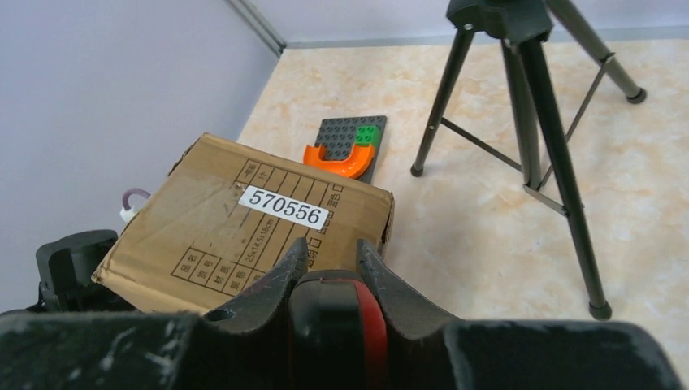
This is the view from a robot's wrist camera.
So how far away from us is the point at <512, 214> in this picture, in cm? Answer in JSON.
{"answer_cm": 43.6}
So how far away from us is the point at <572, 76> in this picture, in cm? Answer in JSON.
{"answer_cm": 46.6}
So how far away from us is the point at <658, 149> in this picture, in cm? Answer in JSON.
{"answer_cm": 38.7}
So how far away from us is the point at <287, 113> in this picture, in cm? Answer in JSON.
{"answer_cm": 72.0}
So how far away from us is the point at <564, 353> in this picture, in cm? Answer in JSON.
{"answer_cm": 3.2}
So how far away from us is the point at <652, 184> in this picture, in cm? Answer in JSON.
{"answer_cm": 37.8}
